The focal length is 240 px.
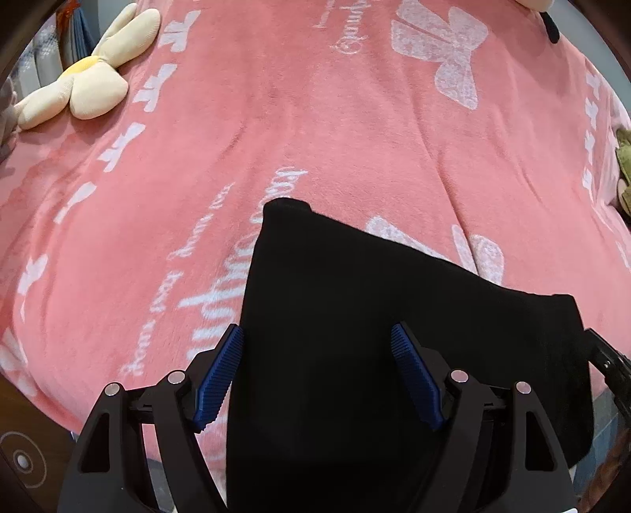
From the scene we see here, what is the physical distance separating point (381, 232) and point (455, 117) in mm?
355

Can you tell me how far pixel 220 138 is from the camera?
29.7 centimetres

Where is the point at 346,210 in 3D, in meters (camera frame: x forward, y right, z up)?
(0.228, 0.028, 0.052)

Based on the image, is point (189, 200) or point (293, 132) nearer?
point (189, 200)

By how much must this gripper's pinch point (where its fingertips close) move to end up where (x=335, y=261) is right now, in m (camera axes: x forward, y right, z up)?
(0.012, 0.011, 0.036)

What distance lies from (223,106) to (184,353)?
0.36 meters

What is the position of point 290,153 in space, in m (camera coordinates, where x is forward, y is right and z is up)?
(0.281, -0.032, 0.138)

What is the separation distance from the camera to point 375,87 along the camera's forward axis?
0.34 m

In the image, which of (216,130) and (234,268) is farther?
(216,130)

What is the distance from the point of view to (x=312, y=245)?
14.6 cm

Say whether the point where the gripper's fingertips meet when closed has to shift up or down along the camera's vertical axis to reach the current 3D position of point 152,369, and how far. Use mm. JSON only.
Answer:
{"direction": "down", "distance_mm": 46}

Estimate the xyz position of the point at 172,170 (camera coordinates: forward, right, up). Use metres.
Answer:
(0.264, -0.190, 0.124)

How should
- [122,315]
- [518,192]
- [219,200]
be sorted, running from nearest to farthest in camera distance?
[122,315], [219,200], [518,192]

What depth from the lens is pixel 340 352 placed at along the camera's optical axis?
0.407ft

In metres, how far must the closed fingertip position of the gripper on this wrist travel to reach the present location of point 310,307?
0.01

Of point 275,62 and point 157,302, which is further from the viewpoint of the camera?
point 275,62

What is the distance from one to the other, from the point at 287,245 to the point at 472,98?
50.7 centimetres

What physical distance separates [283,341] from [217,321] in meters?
0.06

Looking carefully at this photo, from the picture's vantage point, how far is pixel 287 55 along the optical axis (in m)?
0.31

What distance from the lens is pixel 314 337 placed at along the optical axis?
127 mm

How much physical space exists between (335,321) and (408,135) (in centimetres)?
35.0

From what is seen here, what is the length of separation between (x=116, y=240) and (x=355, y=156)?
0.31m

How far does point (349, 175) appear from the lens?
0.27m

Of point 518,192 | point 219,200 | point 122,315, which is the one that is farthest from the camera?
point 518,192

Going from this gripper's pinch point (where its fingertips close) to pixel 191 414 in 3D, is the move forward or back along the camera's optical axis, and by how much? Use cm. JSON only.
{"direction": "back", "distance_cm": 7.2}

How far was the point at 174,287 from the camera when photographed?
174 millimetres

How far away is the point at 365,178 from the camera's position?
271 millimetres
